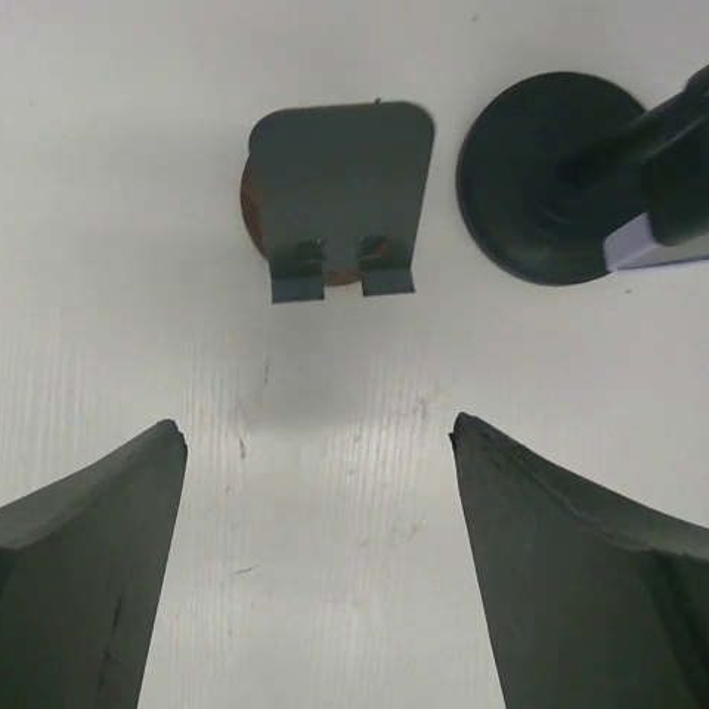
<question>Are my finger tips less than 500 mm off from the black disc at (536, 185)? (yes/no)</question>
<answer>Yes</answer>
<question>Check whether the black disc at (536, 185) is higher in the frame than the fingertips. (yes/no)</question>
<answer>Yes.</answer>
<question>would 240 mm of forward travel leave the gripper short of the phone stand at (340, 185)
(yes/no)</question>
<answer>No</answer>
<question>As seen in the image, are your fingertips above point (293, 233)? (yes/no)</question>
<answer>No.</answer>
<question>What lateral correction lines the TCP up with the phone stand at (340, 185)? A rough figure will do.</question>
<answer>8 mm to the right to line up with the phone stand at (340, 185).</answer>
